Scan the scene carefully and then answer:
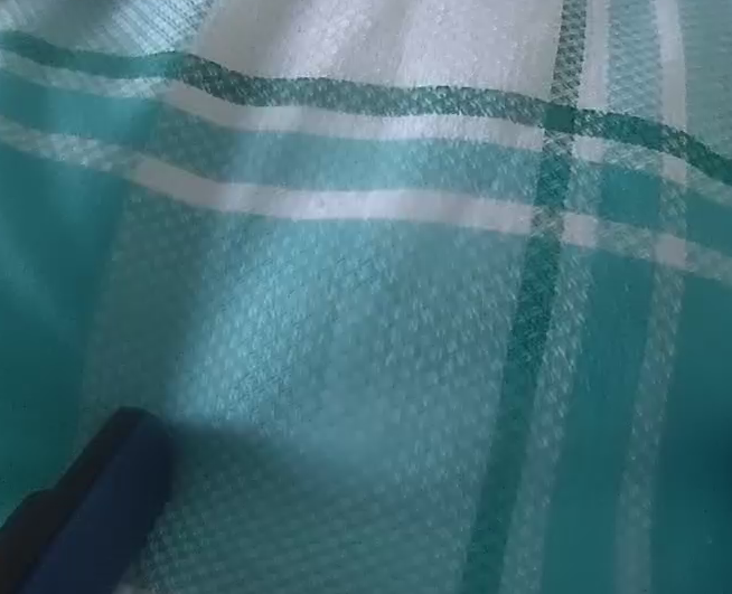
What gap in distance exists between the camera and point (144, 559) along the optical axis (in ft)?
0.271

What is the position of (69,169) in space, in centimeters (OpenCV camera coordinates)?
(-5.0, -2.0, 10.7)

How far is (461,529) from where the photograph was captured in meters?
0.081

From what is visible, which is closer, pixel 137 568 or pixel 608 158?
pixel 137 568

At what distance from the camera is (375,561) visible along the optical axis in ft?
0.262

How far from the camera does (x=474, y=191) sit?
0.330 ft

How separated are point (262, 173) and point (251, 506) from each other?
5.0 cm

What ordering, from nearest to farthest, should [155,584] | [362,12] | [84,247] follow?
[155,584] → [84,247] → [362,12]

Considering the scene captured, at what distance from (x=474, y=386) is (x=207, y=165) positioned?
0.054m

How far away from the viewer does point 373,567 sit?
79 mm

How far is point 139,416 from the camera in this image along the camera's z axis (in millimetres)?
87

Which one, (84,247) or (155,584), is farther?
(84,247)

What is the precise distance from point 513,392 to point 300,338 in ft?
0.094

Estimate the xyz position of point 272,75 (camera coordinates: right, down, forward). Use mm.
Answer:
(-17, -38, 114)

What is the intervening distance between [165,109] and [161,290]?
0.113 ft

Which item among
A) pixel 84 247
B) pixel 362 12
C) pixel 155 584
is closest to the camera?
pixel 155 584

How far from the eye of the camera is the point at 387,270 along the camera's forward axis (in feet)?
0.306

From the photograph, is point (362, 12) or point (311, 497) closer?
point (311, 497)

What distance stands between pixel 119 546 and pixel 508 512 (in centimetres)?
4.9

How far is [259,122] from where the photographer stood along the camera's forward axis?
10.9 centimetres

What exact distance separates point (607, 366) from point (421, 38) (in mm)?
67

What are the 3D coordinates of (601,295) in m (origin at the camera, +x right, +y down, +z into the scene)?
(0.033, 0.000, 0.093)

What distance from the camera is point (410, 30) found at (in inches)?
4.67
